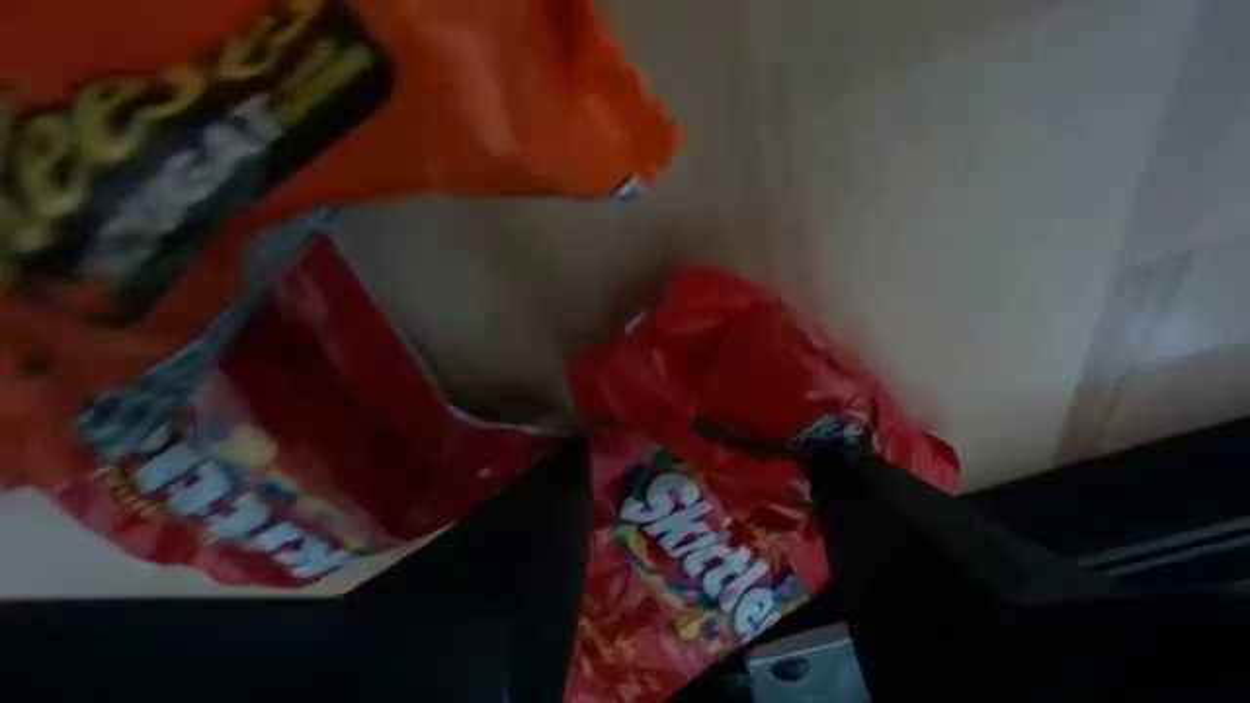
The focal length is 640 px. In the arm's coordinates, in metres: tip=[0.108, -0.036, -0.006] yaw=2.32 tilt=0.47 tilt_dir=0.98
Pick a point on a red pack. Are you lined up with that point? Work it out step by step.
Red pack: pixel (708, 537)
Going straight down, the gripper lands at: (694, 462)
Offset right in the picture ≈ 0.001 m
Offset up in the picture ≈ -0.008 m
Picture right, in the arm's axes = (cos(yaw), sin(yaw)) = (cos(2.32), sin(2.32)) = (-0.681, 0.732)
Picture up, in the arm's axes = (-sin(yaw), cos(yaw)) = (-0.732, -0.681)
Move = offset right · picture right + offset up · picture up = 0.001 · (-0.681, 0.732) + (-0.008) · (-0.732, -0.681) = (0.005, 0.006) m
Goal = tip + move = (0.108, -0.036) + (0.005, 0.006) = (0.113, -0.030) m
Length of the move = √(0.005² + 0.006²) = 0.008 m
Lined up (within 0.02 m)? 0.008 < 0.02, so yes
